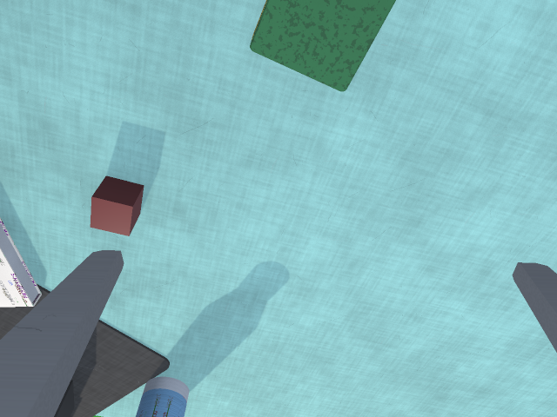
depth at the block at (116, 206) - 32 centimetres
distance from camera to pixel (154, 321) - 44 centimetres
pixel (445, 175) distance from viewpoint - 33 centimetres
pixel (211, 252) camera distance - 38 centimetres
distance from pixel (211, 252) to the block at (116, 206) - 10 centimetres
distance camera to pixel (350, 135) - 31 centimetres
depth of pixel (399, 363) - 47 centimetres
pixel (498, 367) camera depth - 47 centimetres
